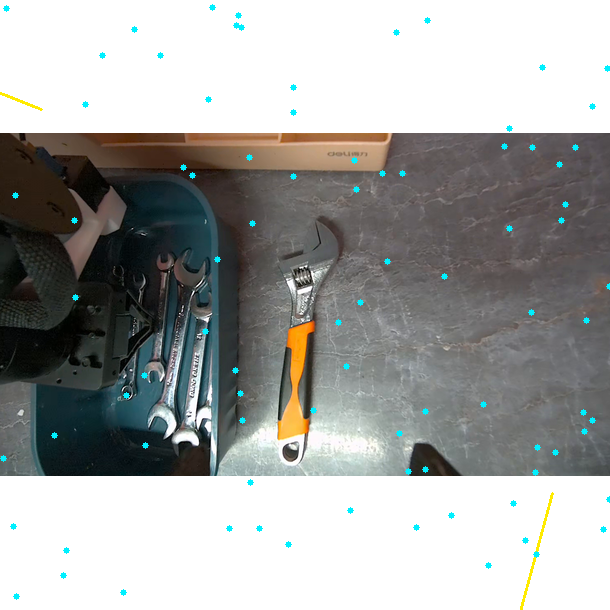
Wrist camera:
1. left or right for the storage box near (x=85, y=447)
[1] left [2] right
[1] left
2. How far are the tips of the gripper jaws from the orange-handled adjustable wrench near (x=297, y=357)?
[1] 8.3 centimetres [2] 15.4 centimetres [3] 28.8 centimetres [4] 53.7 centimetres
[2] 15.4 centimetres
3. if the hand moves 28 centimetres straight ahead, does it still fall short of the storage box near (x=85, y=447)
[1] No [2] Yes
[1] No
